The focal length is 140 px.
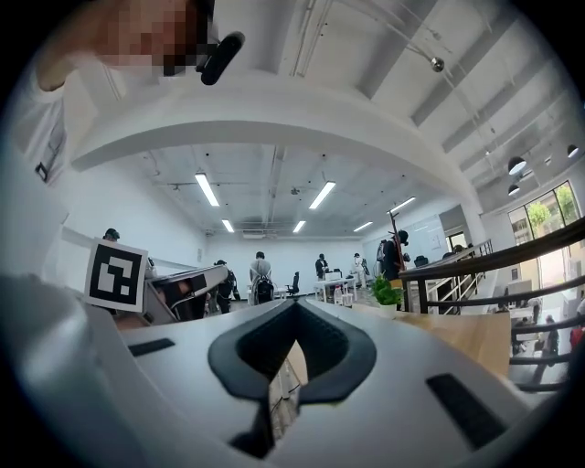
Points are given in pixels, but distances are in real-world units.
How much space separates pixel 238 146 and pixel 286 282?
551.0 cm

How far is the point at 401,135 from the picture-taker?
1.518 metres

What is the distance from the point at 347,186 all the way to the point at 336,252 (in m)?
3.573

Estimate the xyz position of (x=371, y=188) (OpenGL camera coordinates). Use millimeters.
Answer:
(2713, 1603, -4462)

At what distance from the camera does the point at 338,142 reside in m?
1.083

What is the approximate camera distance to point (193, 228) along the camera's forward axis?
490.1 cm

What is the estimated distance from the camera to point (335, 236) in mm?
6941

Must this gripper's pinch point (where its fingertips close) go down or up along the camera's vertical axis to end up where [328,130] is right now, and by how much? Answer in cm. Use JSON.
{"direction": "up", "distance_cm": 93.5}

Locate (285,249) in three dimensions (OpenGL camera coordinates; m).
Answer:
(-0.464, -0.731, -6.476)

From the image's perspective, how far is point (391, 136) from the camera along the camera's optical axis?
4.451ft

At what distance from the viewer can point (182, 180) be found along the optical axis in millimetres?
2934

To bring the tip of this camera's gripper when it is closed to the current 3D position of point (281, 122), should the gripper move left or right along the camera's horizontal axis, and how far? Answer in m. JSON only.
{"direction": "left", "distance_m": 0.106}

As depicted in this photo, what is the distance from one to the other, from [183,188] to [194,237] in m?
2.425

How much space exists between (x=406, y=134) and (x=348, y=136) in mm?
1640

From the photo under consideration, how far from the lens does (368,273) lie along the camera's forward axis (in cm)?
628.9

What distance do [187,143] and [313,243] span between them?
6262 mm

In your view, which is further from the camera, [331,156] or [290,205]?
[290,205]

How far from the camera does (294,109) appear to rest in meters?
1.017

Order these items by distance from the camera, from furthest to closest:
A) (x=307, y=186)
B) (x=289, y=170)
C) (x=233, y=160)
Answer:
(x=307, y=186), (x=289, y=170), (x=233, y=160)

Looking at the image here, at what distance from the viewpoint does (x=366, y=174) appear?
12.215ft

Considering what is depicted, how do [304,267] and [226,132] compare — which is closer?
[226,132]

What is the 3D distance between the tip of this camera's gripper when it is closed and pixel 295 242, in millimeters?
6534

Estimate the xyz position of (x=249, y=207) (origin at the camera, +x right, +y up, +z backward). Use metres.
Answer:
(-1.675, 0.928, -4.815)

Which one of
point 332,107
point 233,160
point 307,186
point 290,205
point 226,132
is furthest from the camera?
point 290,205

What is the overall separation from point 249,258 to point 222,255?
4.292ft

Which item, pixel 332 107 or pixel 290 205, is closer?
pixel 332 107

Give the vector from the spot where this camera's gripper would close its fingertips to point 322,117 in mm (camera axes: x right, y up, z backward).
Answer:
(257, 1142, -956)
